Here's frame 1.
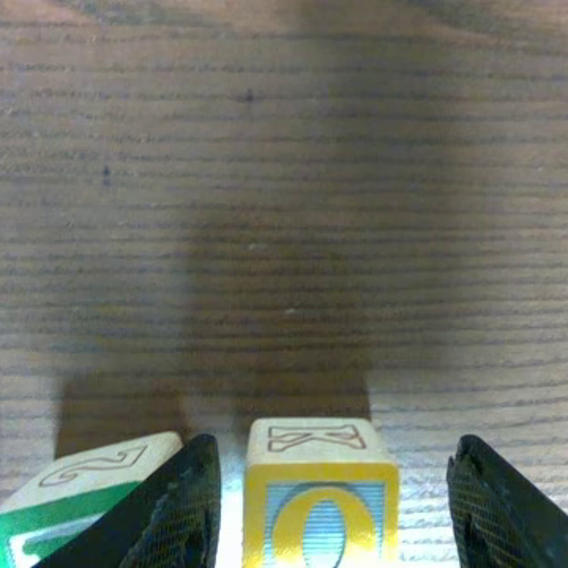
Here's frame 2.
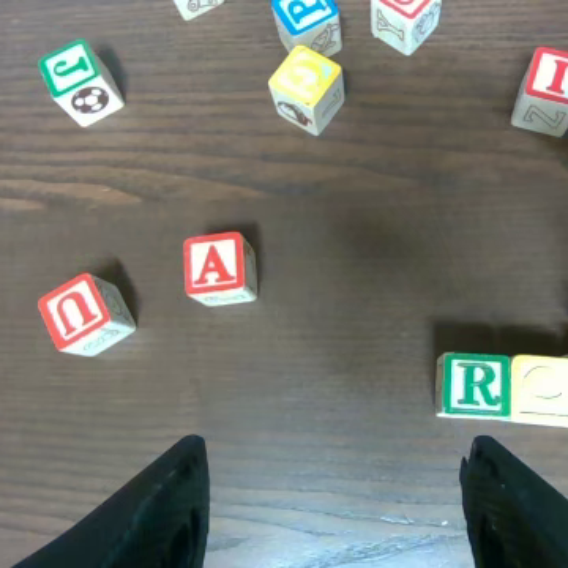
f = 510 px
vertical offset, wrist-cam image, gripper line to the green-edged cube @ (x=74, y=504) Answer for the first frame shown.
Down 3 millimetres.
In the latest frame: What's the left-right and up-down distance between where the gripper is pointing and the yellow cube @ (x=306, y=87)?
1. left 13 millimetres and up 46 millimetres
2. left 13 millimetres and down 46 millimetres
1
